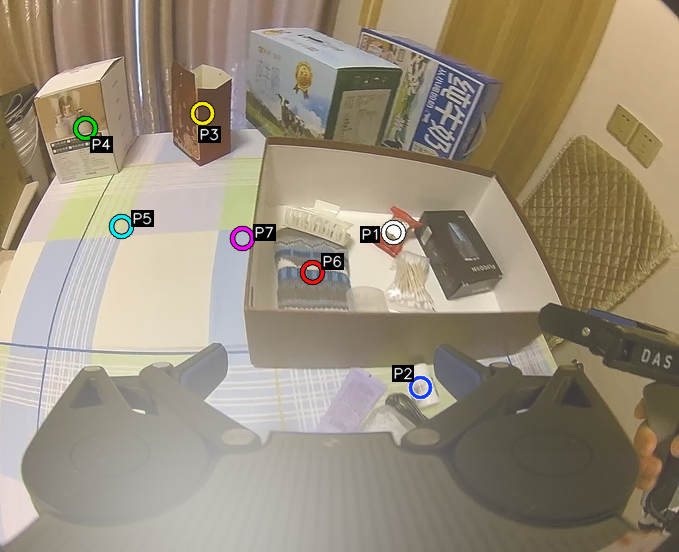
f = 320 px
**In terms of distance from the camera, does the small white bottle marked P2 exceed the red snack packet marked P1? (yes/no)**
No

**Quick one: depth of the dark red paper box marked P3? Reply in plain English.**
By my estimate, the dark red paper box marked P3 is 40.8 centimeters from the camera.

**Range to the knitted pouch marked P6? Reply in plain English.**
The knitted pouch marked P6 lies at roughly 36.1 centimeters from the camera.

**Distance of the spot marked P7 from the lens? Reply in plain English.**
The spot marked P7 sits 40.8 centimeters from the camera.

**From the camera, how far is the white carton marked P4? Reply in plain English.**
The depth of the white carton marked P4 is 34.6 centimeters.

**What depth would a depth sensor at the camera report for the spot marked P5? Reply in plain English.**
The camera sees the spot marked P5 at a depth of 38.0 centimeters.

